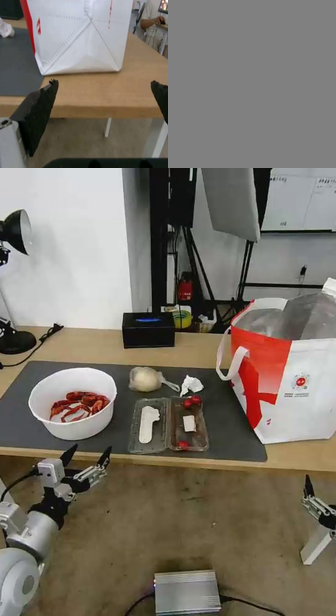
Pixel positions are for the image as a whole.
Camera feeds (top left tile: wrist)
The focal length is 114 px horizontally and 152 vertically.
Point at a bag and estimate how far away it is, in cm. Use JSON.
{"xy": [77, 35], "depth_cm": 23.9}
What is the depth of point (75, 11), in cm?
22.6
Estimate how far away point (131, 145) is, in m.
1.126
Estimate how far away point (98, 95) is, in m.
0.228
